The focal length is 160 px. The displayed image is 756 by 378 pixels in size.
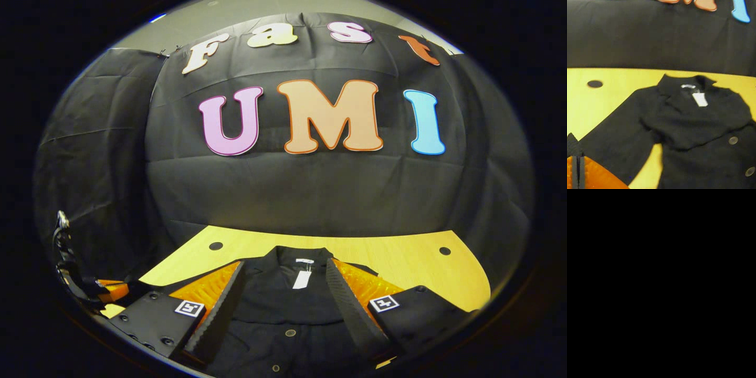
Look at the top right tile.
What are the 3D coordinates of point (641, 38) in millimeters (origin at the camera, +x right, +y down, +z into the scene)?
(-63, -254, 586)

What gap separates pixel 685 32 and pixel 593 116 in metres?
0.560

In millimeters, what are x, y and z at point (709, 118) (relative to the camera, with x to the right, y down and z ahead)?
(127, 64, 368)

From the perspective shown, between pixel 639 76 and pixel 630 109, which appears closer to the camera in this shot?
pixel 630 109

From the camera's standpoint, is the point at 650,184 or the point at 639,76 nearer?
the point at 650,184

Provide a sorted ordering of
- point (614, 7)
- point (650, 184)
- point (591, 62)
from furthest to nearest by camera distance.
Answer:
point (591, 62) → point (614, 7) → point (650, 184)

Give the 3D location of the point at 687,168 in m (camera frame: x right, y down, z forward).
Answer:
(0.069, 0.151, 0.261)

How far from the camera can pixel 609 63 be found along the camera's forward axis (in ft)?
1.941

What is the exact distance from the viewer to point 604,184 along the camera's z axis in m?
0.088

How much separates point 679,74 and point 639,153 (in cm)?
47.6

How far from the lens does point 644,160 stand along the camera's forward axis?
0.260 m

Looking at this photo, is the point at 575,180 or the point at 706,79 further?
the point at 706,79

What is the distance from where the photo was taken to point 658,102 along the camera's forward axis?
411 millimetres

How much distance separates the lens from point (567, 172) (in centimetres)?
8.8

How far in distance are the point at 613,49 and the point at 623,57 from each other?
0.190 ft

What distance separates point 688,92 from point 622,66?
0.308 meters

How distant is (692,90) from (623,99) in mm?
232

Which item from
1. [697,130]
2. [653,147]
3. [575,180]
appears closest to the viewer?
[575,180]

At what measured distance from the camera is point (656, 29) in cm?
59.0

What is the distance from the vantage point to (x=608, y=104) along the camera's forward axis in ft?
1.232

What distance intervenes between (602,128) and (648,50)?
44.6 centimetres

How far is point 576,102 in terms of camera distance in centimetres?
35.1

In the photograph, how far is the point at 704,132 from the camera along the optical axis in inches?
13.41
